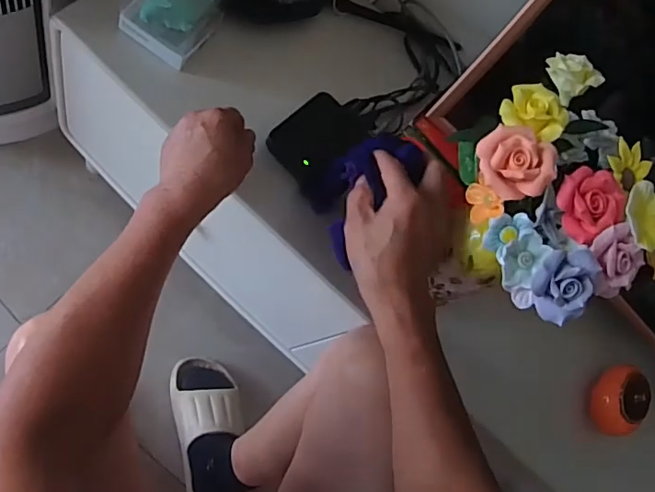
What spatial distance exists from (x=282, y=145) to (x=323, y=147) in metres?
0.045

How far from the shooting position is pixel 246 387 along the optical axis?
2.896 feet

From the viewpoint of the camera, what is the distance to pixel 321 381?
0.561 m

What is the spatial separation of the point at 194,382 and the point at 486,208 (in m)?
0.614

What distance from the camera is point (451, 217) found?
1.637 feet

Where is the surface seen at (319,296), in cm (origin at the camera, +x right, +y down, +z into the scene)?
(-1.0, 7.2, 80.6)

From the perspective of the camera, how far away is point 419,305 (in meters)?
0.455

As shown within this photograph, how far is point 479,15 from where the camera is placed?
0.662 m

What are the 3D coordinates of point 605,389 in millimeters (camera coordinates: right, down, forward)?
(350, 193, 638)

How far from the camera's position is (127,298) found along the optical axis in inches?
15.15

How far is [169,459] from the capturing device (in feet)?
2.775

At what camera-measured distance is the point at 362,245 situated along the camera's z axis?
1.512ft

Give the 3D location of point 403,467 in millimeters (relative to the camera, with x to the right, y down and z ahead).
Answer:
(70, 194, 465)

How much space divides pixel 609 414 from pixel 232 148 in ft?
1.818

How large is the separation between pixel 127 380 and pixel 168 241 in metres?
0.113

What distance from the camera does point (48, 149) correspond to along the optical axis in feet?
2.935
